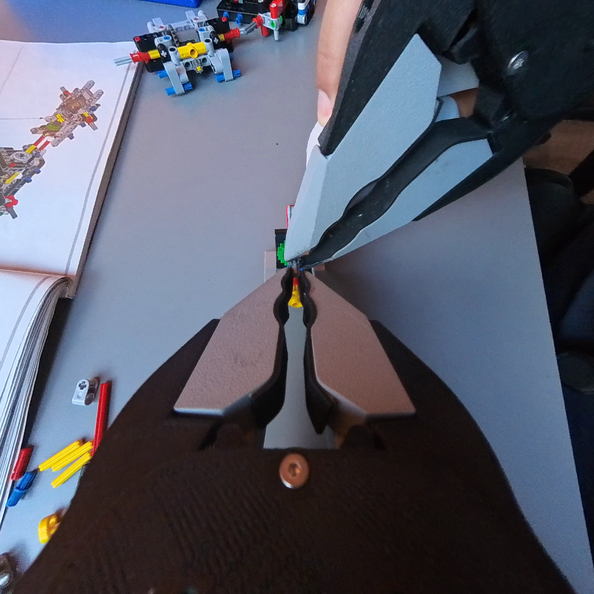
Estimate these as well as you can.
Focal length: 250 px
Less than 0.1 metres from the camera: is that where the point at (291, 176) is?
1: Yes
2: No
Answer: 2
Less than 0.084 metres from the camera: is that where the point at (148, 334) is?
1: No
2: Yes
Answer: 1
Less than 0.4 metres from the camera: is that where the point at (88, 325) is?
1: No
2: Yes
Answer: 2
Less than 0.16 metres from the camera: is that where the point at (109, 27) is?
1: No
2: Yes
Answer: 1
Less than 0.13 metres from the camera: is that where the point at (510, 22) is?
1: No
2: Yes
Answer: 2
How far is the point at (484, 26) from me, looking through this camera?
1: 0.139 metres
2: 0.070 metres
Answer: 2
